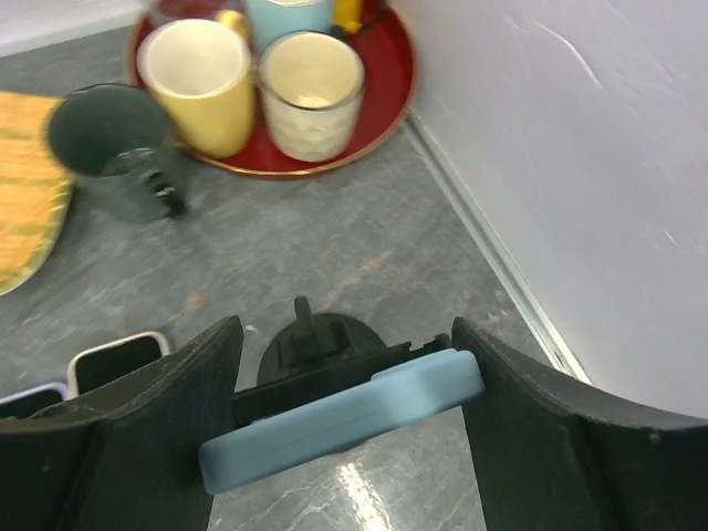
[INFO] the light-blue phone at pixel [344, 420] depth: 11 centimetres.
[INFO] viewer distance to the spot at pixel [251, 35]: 41 centimetres.
[INFO] the spot at pixel [266, 210] distance from lens: 42 centimetres.
